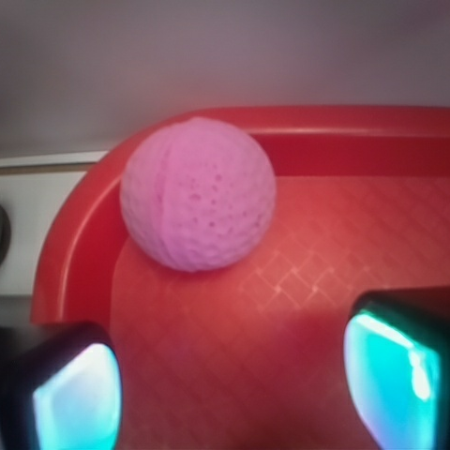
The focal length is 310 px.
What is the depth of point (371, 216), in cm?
10.3
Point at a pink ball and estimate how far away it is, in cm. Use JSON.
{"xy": [199, 180], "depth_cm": 6.6}
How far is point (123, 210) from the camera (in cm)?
7.6
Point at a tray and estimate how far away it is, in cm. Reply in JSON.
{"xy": [398, 196], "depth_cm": 10.4}
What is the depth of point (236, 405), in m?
0.088
